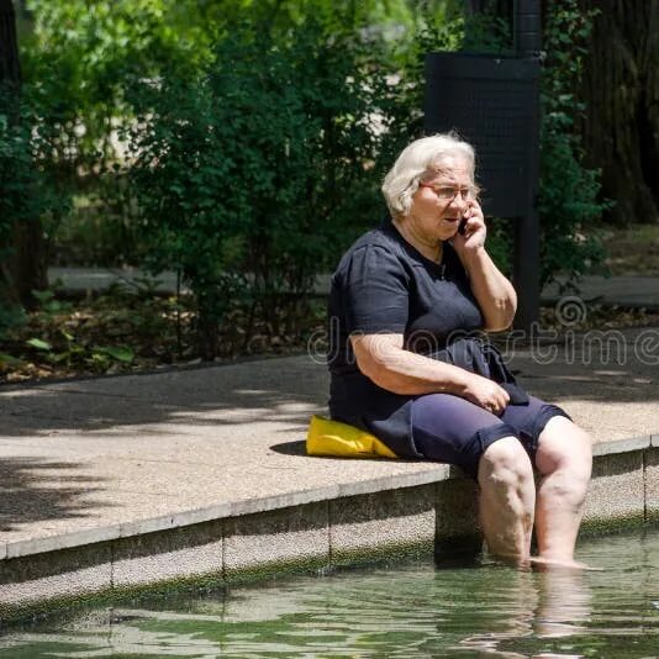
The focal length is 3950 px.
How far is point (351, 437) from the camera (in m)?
12.523
